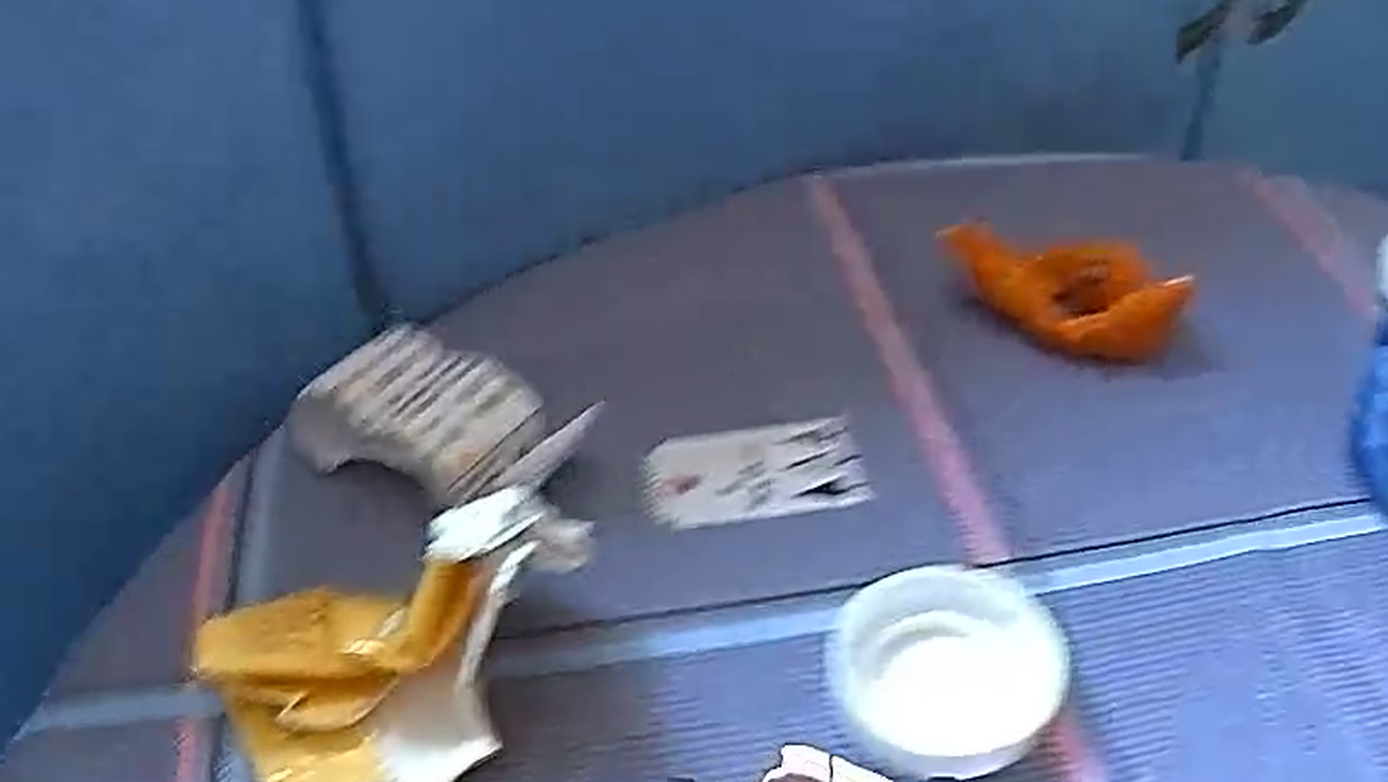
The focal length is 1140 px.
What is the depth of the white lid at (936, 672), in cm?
20.3
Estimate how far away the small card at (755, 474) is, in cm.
24.2
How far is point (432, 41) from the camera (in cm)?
22.9
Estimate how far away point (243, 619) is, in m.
0.189
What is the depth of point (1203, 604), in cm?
22.2
